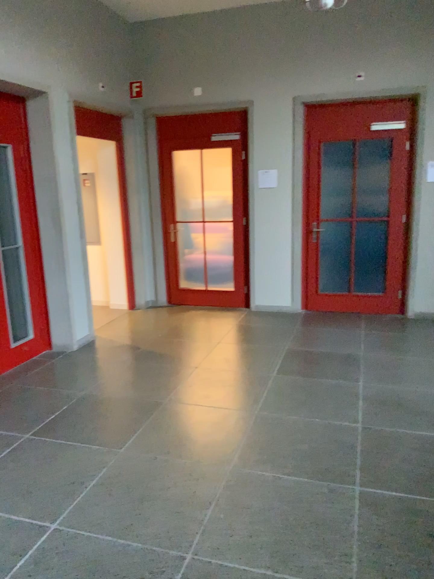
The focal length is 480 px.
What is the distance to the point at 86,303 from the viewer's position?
16.0ft

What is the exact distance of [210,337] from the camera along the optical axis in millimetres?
4914

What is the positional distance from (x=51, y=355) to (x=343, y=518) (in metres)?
3.18

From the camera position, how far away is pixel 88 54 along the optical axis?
4.77m

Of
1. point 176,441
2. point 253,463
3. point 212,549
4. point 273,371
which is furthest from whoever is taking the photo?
point 273,371

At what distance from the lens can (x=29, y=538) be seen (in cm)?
218

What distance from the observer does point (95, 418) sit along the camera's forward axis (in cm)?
329

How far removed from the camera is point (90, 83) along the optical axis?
4883 millimetres

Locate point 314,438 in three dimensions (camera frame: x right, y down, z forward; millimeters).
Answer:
(606, 961, 2957)

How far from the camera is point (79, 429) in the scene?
3.15 meters

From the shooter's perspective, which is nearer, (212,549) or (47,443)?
(212,549)

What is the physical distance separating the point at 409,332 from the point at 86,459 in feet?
11.4

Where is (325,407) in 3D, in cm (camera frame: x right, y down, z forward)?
(77, 87, 336)

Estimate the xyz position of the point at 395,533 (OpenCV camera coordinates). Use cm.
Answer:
(81, 113, 215)

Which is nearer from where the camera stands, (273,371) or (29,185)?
(273,371)

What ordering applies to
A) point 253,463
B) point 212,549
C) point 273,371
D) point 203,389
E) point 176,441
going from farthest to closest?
point 273,371 → point 203,389 → point 176,441 → point 253,463 → point 212,549

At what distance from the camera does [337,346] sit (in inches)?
180

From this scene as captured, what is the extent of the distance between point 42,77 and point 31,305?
6.74ft

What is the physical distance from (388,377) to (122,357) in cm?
232

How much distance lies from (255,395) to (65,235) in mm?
2345

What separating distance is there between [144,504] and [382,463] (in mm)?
1318

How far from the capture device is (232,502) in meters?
2.39

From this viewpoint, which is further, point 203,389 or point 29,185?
point 29,185
